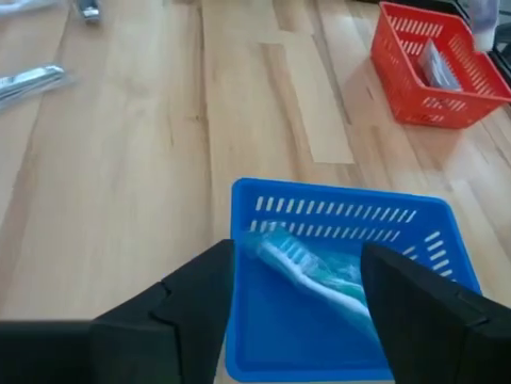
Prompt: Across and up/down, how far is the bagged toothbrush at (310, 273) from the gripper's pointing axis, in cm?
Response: Right: 1.2 centimeters, down: 6.5 centimeters

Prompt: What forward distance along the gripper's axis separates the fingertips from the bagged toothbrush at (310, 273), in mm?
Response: ~87 millimeters

